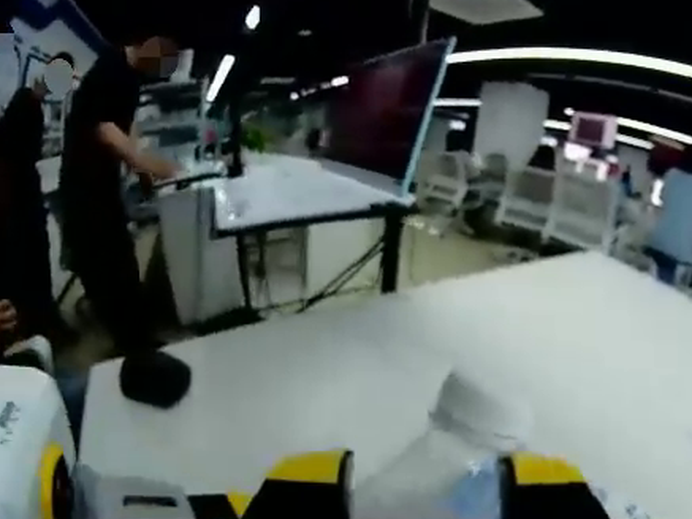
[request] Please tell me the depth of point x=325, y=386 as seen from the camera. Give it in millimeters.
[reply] 320
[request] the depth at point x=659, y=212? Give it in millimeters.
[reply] 1606
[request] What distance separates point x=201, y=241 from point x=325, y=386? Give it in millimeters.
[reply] 1475
